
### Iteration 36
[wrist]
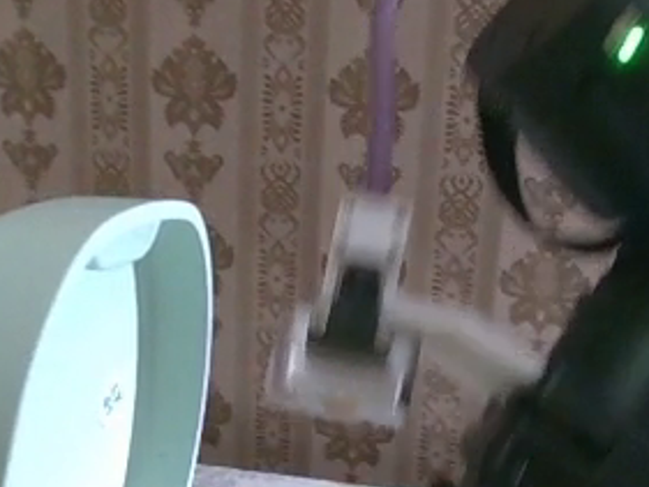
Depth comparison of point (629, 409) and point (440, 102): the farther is point (440, 102).
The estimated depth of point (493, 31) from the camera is 26.3 centimetres.
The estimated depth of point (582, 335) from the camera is 25.0 centimetres.
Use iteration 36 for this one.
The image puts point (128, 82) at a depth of 73.1 centimetres.

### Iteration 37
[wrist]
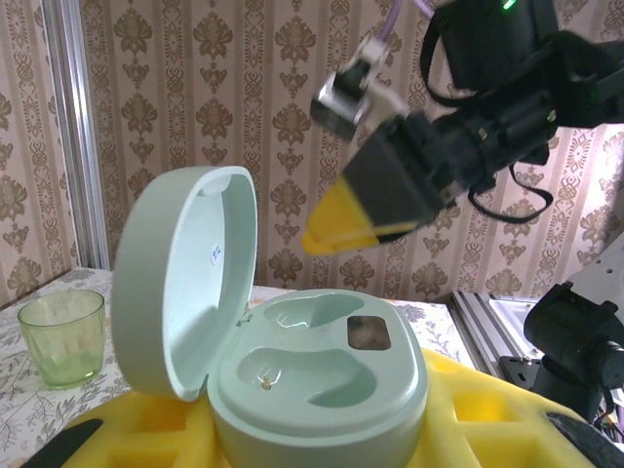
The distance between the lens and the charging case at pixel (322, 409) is 5.8 centimetres.
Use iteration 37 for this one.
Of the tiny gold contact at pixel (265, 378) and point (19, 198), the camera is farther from point (19, 198).
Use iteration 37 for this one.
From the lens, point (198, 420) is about 6.3 centimetres away.

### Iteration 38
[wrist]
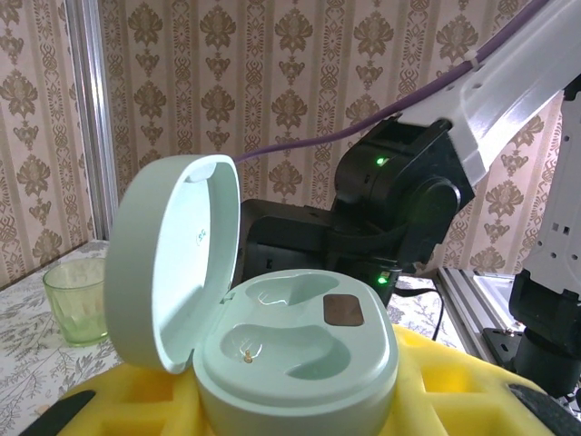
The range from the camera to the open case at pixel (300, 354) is 7.1 centimetres.

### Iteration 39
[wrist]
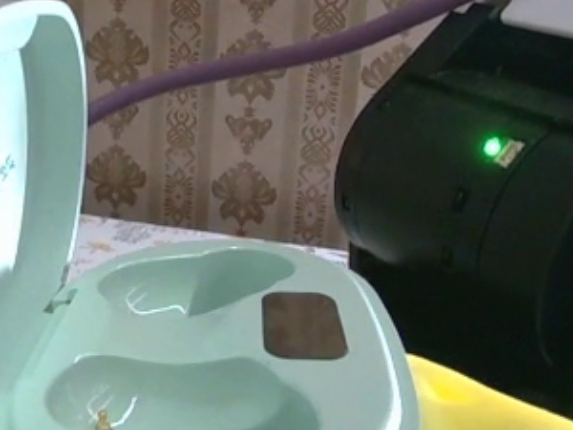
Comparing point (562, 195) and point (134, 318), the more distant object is point (562, 195).
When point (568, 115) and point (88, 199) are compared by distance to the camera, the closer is point (568, 115).
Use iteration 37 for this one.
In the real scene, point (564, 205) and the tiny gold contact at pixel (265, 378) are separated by 75.2 centimetres, point to point.
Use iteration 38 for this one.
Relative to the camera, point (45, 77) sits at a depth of 61.4 centimetres.
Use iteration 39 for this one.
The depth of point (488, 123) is 18.4 centimetres.
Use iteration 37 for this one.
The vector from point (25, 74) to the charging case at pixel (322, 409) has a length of 76.7 centimetres.
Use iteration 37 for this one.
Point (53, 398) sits 41.8 centimetres from the camera.
